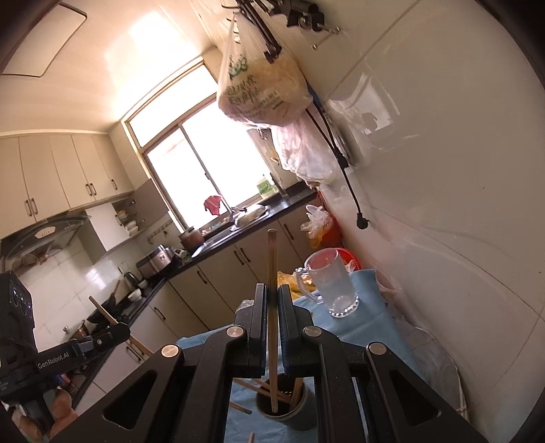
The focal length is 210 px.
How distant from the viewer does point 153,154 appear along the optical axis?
6.424 feet

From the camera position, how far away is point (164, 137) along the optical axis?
6.189ft

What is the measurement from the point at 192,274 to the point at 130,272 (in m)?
0.755

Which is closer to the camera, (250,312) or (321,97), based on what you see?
(250,312)

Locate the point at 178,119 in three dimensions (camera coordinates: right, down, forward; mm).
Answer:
(-945, -1223, 1806)

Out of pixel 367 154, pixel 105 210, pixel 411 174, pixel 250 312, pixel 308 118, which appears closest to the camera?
pixel 250 312

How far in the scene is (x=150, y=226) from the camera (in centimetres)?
208.5

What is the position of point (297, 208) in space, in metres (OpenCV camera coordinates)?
(0.199, -0.191, 1.440)

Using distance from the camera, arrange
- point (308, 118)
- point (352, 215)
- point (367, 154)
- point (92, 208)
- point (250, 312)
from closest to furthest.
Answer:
point (250, 312)
point (367, 154)
point (308, 118)
point (352, 215)
point (92, 208)

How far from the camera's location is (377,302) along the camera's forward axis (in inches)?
16.49

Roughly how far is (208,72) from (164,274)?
209.8 cm

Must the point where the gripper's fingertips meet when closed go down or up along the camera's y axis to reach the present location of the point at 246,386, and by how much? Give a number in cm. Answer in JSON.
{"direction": "down", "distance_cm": 19.0}

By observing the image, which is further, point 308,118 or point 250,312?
point 308,118

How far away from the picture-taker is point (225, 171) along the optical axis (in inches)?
78.12

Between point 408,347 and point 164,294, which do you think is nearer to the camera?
point 408,347

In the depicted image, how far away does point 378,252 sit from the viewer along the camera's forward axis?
645mm

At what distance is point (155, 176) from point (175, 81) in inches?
43.68

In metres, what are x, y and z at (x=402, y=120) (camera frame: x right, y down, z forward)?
(0.180, -0.155, 0.207)

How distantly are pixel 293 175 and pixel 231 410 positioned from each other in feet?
5.977

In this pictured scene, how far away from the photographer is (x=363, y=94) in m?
0.251

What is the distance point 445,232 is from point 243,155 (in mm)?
1934

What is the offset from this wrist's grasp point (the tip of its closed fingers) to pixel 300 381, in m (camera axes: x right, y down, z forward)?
(0.043, 0.166, 0.109)

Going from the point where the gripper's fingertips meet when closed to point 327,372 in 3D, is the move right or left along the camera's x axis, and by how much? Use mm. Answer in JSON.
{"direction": "right", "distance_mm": 18}

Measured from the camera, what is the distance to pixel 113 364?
2.552 feet

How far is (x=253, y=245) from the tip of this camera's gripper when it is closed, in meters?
1.414

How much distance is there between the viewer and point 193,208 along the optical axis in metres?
2.122

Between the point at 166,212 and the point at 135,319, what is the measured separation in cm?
122.9
